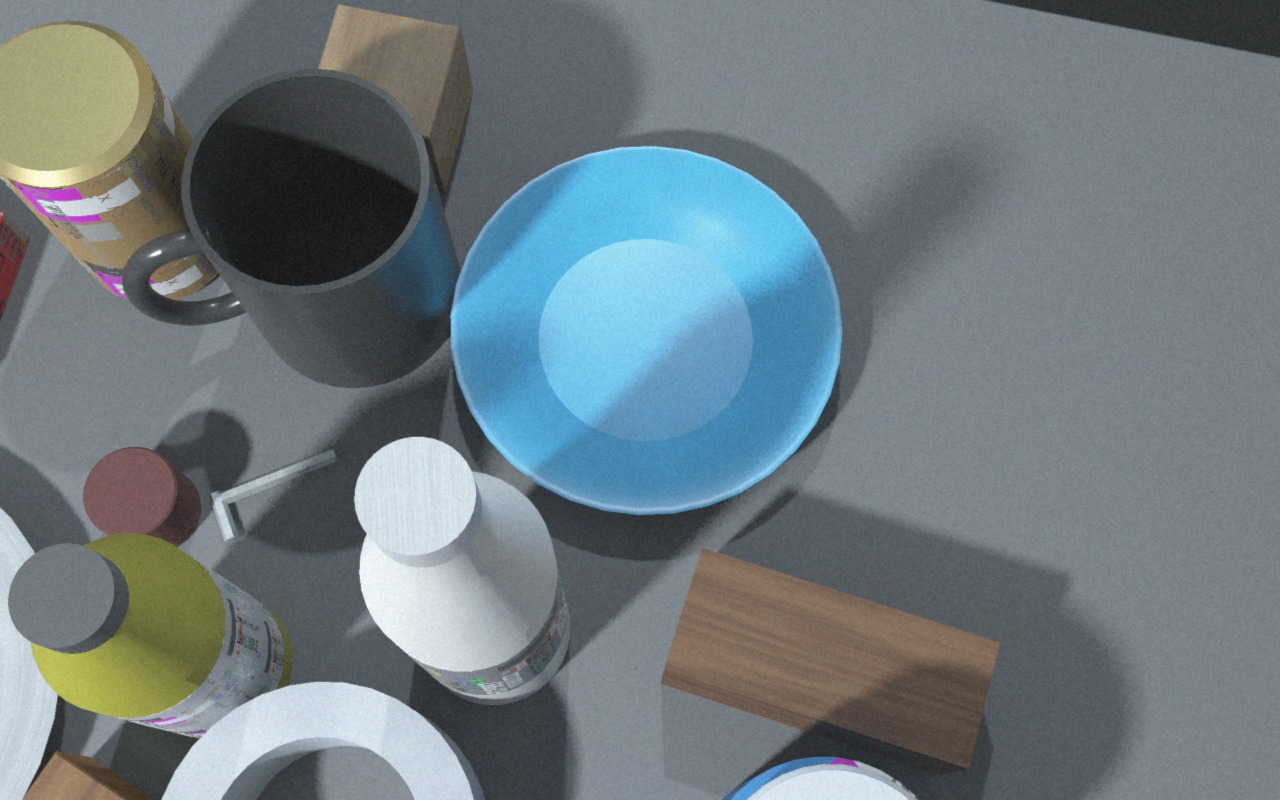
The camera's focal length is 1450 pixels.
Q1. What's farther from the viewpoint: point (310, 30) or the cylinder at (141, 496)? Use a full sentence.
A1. Between point (310, 30) and the cylinder at (141, 496), the one lying at greater depth is point (310, 30).

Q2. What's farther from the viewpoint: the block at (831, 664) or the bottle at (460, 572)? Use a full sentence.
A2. Between the block at (831, 664) and the bottle at (460, 572), the one lying at greater depth is the block.

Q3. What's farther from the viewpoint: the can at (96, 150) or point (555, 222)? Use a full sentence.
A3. Between the can at (96, 150) and point (555, 222), the one lying at greater depth is point (555, 222).

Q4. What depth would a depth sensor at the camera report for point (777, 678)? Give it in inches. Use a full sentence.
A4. The picture puts point (777, 678) at a depth of 20.7 inches.

